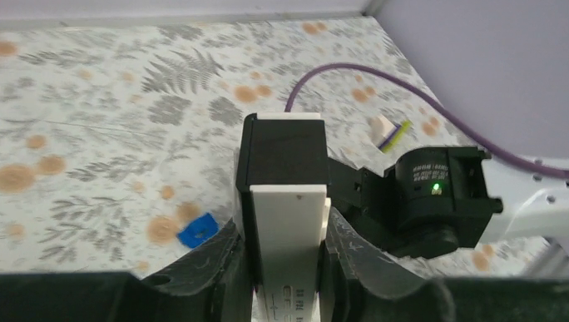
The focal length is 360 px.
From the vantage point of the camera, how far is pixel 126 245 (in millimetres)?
442

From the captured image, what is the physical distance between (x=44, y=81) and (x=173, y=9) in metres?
0.272

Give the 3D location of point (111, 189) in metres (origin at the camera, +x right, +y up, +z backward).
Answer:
(-0.224, -0.037, -0.471)

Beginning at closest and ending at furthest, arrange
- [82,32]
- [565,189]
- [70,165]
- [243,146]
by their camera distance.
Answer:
[243,146]
[565,189]
[70,165]
[82,32]

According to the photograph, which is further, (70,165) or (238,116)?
(238,116)

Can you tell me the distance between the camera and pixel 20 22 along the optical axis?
555 mm

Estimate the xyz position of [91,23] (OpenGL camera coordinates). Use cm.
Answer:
(-31.8, 22.7, -60.3)

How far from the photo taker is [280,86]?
0.695 m

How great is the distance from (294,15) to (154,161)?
52.9 centimetres

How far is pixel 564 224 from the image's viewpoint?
0.859 feet

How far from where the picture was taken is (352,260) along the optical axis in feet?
0.278

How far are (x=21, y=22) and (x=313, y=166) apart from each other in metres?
0.653

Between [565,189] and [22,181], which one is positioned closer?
[565,189]

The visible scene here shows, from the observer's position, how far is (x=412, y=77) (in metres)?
0.896

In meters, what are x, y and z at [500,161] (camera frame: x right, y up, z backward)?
(0.172, 0.000, -0.276)

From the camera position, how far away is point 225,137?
58.2cm

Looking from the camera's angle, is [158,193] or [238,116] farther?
[238,116]

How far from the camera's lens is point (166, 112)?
0.564 metres

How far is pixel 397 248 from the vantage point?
0.290m

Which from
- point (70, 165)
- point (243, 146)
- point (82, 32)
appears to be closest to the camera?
point (243, 146)

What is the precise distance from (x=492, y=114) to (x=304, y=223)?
2.868 feet

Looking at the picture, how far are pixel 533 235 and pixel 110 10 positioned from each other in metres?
0.683

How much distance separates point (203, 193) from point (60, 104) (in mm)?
232
